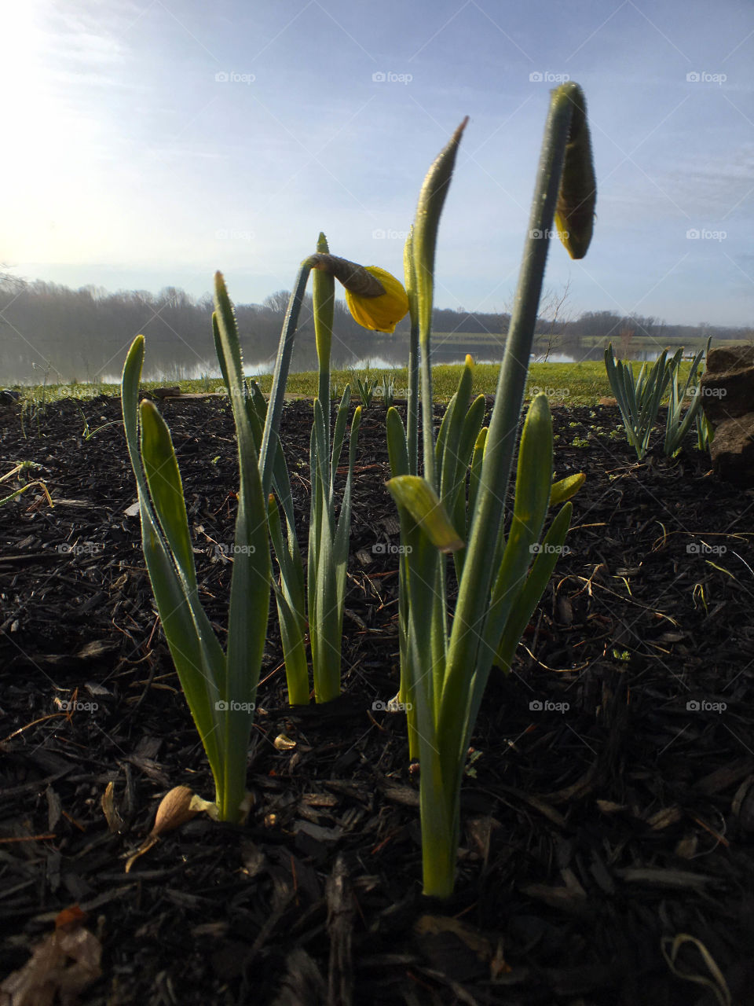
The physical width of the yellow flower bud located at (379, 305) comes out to 2.3 centimeters.
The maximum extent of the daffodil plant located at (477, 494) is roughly 27.4 centimeters.
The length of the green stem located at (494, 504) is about 25.6 centimeters.
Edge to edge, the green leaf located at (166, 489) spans 1.2 centimeters.
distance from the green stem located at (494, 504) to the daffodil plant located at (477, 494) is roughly 1.5 centimeters
